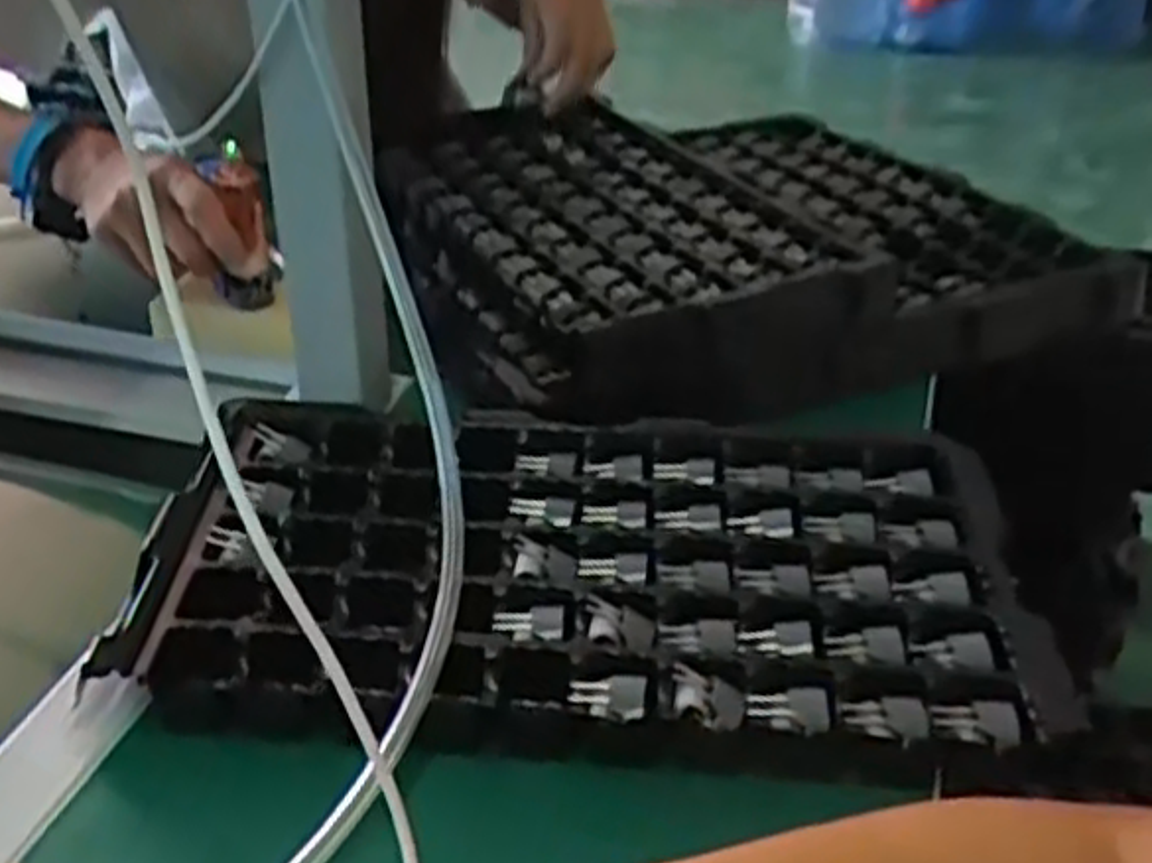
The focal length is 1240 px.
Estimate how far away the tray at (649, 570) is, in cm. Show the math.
Edges: (92, 656), (1089, 718)
Physical size: about 43.6 cm
Apparent size = sqrt((1089 - 92)^2 + (718 - 656)^2) = 999 px
Distance = focal length * physical size / apparent size = 1240 * 43.6 / 999 = 54.1 cm
